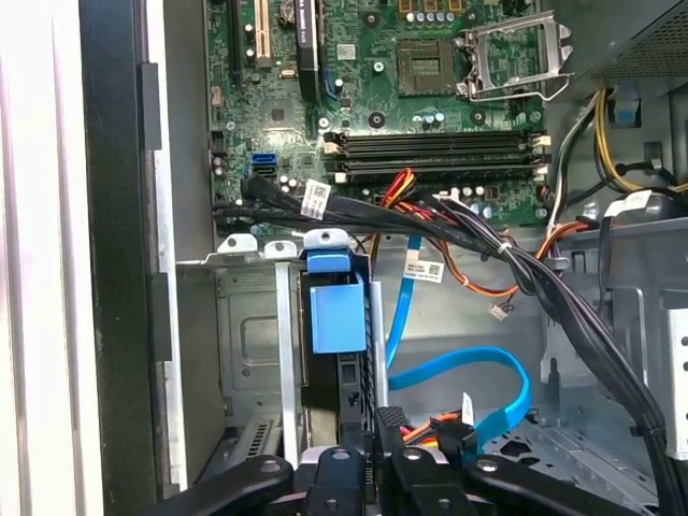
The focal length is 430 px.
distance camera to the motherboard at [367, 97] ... 31.0 centimeters
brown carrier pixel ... Not found
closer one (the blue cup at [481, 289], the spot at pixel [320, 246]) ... Blue cup not visible
